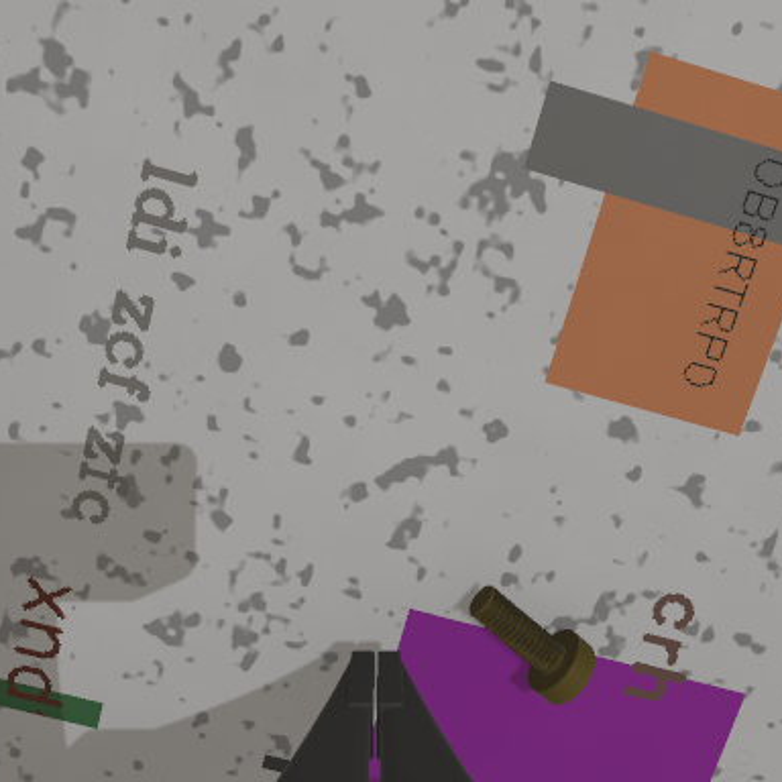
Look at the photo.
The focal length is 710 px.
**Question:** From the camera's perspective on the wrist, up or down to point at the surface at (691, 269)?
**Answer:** Up.

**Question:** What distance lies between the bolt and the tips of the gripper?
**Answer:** 37 millimeters.

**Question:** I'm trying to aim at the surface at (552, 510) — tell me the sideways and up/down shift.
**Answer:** 39 millimeters right, 32 millimeters up.

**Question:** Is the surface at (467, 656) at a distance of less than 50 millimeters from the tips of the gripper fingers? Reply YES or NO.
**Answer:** YES.

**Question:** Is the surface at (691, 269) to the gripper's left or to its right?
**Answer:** Right.

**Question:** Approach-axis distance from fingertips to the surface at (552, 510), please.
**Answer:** 11 millimeters.

